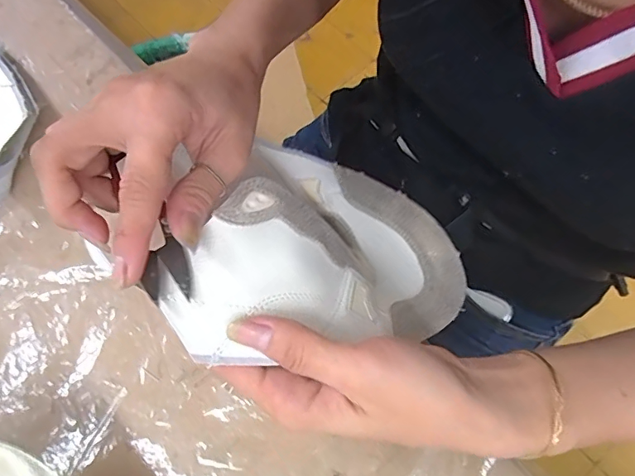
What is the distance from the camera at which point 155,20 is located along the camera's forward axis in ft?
4.665

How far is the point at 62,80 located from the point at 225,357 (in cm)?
28.9

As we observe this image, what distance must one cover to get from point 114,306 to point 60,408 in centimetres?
7.0

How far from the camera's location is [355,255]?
0.291m

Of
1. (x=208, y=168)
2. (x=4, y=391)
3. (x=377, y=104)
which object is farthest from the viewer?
(x=377, y=104)

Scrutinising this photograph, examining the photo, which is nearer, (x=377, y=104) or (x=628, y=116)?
(x=628, y=116)

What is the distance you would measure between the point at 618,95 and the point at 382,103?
21.9 cm

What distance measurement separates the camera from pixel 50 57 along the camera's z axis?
0.365m

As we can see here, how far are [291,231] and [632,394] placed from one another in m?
0.189

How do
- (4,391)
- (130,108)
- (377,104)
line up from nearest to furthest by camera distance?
(130,108), (4,391), (377,104)

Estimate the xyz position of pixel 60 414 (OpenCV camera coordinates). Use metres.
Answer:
(-0.161, 0.110, 0.277)

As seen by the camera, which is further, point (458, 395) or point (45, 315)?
point (45, 315)

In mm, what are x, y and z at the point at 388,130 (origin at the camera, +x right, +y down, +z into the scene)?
(55, -87, 406)

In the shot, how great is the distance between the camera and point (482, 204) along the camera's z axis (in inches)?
14.53

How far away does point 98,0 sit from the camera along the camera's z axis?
1358mm

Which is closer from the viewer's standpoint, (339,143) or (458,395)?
(458,395)

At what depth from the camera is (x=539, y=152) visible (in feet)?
0.821

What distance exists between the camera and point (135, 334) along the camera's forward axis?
0.299 metres

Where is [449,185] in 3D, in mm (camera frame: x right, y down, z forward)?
(98, -39, 381)

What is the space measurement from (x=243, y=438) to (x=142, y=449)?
0.061 meters

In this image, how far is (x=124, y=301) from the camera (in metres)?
0.303

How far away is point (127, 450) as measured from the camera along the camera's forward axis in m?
0.272
